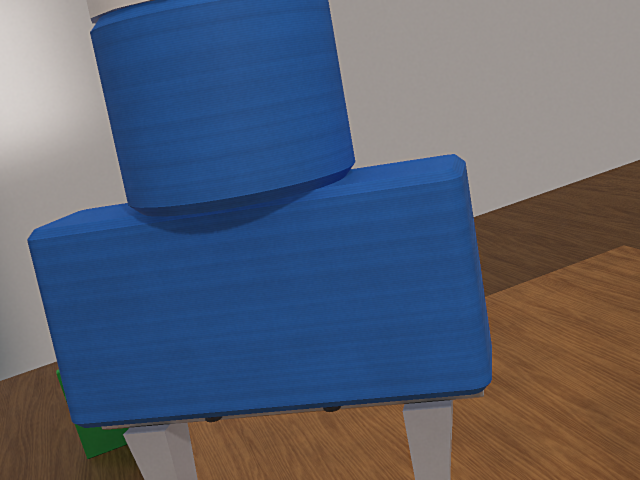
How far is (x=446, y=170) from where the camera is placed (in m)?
0.21

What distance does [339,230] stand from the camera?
21.4 cm

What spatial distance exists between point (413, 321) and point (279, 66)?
0.07m

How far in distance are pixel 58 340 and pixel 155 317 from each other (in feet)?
0.10

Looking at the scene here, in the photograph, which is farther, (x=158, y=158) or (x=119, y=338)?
(x=119, y=338)

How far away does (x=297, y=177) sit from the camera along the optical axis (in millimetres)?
208

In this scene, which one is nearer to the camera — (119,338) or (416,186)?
(416,186)

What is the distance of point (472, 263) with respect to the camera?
213 mm

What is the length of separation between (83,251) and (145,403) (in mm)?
45

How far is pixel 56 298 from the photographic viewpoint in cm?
23.4

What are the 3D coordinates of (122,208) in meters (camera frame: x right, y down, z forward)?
(-0.057, -0.009, 0.248)

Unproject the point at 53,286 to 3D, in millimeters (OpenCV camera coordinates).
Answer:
(-73, 13, 234)

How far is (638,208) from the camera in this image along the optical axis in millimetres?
4195

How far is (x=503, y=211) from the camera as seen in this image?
481.4cm

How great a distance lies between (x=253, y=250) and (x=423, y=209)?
1.77 inches

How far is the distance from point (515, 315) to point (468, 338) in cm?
75.1

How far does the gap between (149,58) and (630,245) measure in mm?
3773

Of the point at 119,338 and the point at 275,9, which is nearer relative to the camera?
the point at 275,9

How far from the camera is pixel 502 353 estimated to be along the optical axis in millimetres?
855

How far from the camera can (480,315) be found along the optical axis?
21.6cm

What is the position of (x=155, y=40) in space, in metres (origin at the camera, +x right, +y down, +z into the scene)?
(-0.038, -0.046, 0.199)
